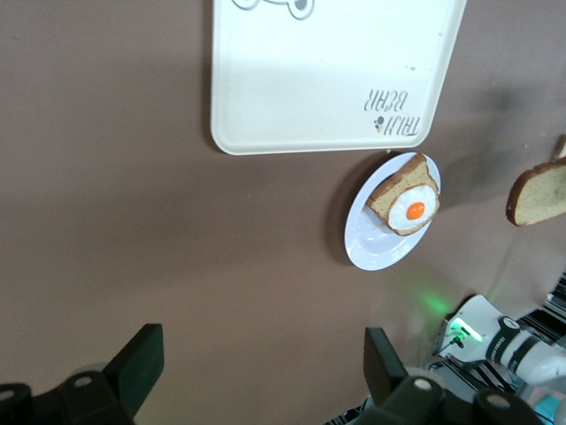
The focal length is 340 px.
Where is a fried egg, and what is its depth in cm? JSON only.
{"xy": [413, 208], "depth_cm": 58.2}
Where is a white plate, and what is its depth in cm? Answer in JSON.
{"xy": [313, 74], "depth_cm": 43.1}
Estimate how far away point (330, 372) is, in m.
0.762
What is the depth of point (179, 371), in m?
0.530
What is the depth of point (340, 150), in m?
0.505
